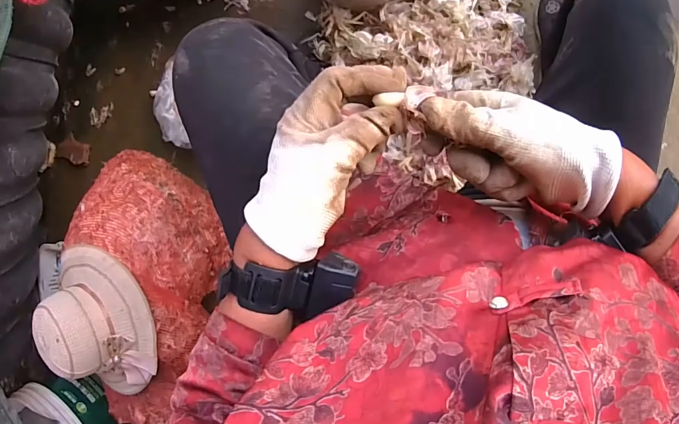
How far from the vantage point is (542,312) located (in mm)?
181

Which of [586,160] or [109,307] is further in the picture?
[109,307]

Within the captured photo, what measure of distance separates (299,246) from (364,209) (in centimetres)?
10.7

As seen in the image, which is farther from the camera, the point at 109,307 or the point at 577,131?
the point at 109,307

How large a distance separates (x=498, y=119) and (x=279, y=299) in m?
0.200

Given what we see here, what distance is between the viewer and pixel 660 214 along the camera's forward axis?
21.2 cm

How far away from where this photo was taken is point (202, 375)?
0.292m

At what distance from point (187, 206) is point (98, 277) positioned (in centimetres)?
22.0

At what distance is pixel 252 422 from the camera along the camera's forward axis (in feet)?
0.669

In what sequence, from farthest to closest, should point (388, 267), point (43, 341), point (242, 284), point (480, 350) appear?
1. point (43, 341)
2. point (388, 267)
3. point (242, 284)
4. point (480, 350)

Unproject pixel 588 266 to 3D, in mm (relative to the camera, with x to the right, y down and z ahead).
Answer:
(142, 30, 204)

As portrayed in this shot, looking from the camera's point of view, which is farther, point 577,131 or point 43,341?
point 43,341

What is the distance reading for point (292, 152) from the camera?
0.275m

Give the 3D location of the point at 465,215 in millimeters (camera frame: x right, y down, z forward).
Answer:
(102, 3, 324)

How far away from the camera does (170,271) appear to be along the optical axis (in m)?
0.721

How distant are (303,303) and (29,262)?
85.4 cm

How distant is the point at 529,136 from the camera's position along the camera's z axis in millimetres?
233

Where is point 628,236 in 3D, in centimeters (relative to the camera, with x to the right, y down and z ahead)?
(19.5, 1.4, 23.0)

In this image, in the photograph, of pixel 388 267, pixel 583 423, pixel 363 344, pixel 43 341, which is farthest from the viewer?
pixel 43 341

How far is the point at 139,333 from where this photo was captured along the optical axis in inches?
25.96

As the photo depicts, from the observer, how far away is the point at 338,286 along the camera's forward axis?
12.09 inches

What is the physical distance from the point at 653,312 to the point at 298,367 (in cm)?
21.5

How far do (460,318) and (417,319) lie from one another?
0.024 meters
